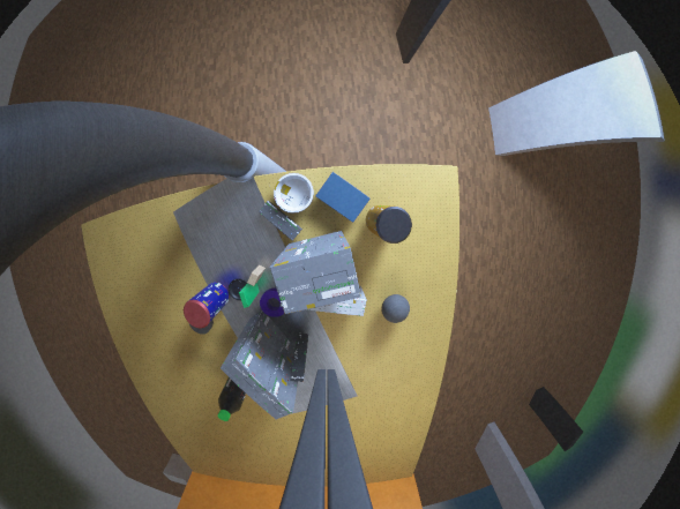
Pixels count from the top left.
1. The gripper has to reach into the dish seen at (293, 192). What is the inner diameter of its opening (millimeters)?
73
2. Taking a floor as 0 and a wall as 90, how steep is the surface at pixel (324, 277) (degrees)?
0
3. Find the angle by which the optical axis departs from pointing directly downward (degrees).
13
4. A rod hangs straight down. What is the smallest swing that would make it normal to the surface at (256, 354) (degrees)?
90
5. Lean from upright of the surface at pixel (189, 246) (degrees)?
88
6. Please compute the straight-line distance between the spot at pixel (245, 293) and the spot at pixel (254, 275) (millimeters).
43
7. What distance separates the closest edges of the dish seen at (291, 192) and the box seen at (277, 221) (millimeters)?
10
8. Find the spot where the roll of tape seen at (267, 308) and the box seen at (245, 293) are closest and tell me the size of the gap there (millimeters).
10
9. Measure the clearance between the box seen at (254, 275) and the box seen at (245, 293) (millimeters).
9
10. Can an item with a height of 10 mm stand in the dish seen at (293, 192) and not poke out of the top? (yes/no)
Yes
